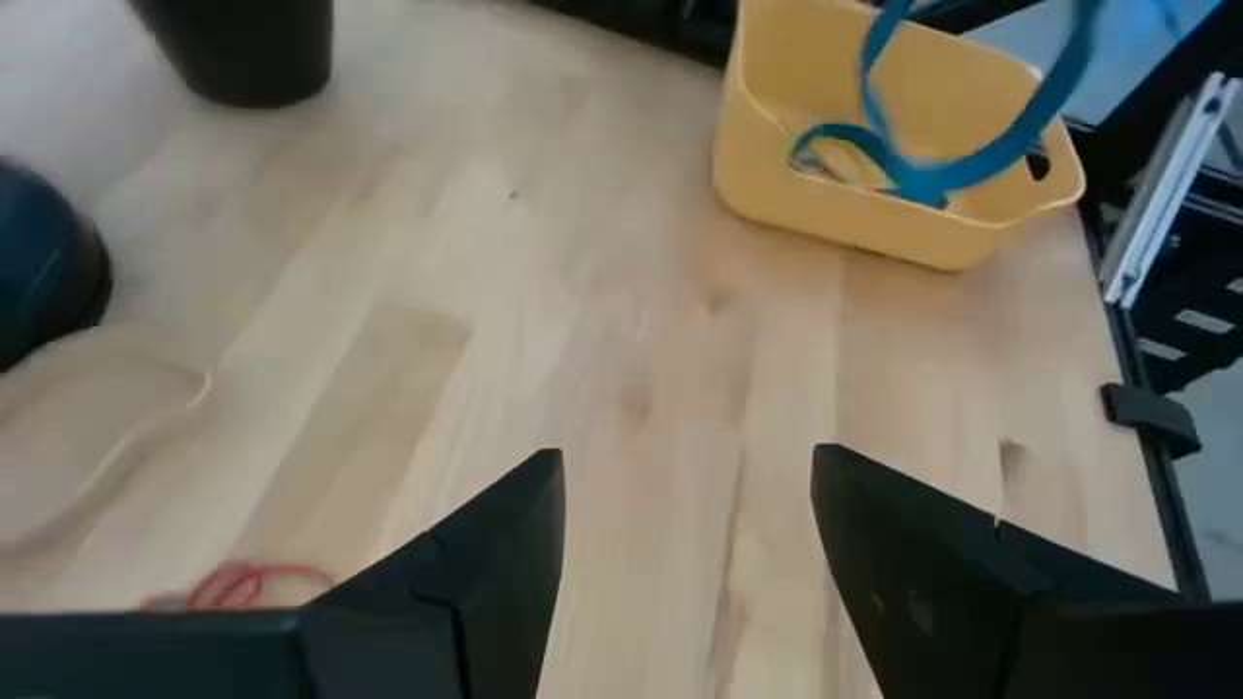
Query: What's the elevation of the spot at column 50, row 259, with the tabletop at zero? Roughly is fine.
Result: approx. 3 centimeters
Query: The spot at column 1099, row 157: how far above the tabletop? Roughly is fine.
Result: approx. 3 centimeters
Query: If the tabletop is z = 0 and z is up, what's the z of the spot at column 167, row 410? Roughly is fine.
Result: approx. 0 centimeters
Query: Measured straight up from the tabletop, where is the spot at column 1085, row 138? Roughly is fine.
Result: approx. 3 centimeters
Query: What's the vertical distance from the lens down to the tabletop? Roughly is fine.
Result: approx. 26 centimeters
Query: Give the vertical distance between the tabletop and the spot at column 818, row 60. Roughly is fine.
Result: approx. 5 centimeters
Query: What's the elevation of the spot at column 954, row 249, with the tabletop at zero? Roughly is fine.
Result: approx. 3 centimeters
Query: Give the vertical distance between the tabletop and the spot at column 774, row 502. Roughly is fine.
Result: approx. 0 centimeters
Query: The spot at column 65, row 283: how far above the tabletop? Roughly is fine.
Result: approx. 2 centimeters
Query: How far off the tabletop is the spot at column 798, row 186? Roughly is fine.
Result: approx. 4 centimeters
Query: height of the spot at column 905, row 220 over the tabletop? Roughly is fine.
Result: approx. 4 centimeters
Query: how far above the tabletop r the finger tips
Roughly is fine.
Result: approx. 16 centimeters
